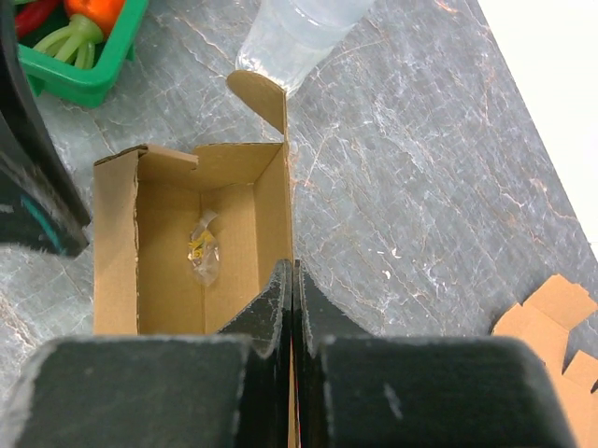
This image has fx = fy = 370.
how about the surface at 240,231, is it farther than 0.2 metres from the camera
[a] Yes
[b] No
a
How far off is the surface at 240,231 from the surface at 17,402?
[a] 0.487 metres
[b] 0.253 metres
b
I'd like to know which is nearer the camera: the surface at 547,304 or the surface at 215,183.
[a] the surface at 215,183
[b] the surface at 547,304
a
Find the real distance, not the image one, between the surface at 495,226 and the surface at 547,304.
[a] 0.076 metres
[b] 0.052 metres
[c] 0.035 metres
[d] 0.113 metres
d
